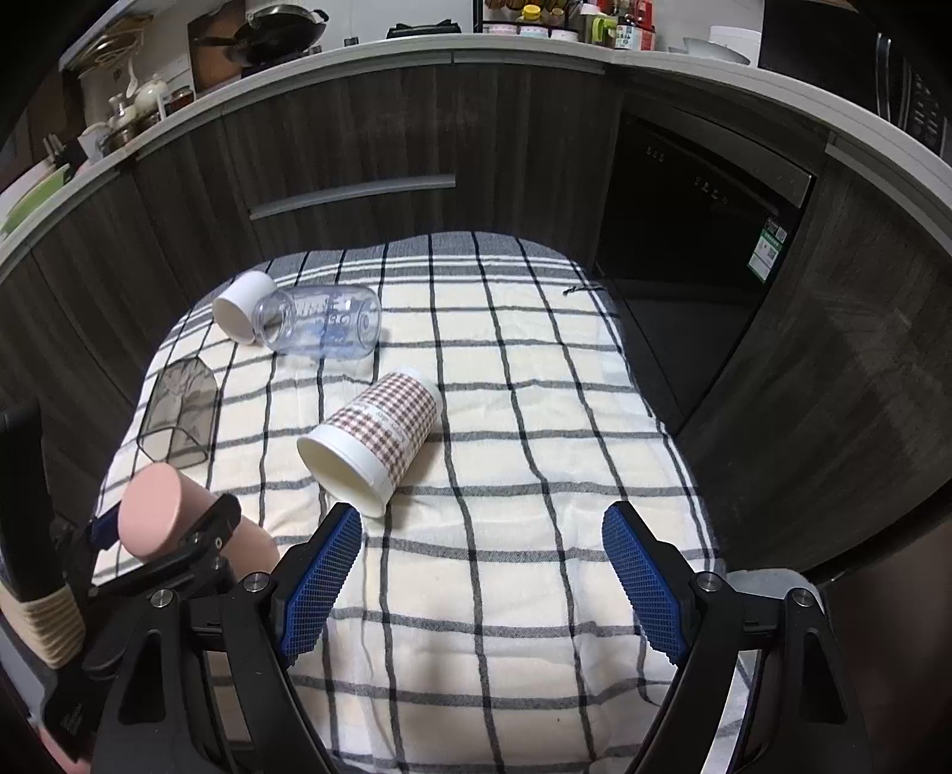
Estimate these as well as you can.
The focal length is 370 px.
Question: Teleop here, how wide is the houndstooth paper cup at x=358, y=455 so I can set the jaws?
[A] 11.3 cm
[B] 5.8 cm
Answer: [B]

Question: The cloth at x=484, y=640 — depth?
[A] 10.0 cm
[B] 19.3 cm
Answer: [B]

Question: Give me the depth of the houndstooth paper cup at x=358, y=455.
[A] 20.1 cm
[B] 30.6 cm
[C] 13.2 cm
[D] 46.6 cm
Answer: [A]

